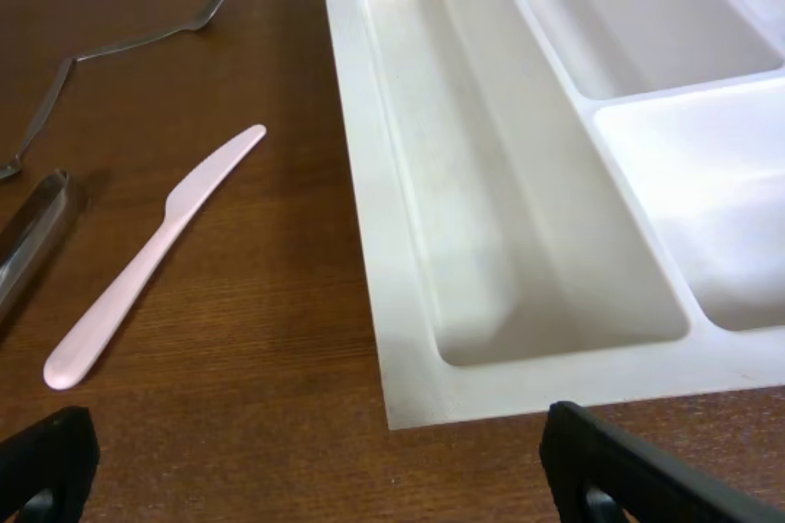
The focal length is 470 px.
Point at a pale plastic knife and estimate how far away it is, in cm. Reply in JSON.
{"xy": [80, 347], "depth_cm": 21.8}
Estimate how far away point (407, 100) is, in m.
0.27
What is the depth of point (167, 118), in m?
0.30
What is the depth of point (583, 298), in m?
0.19
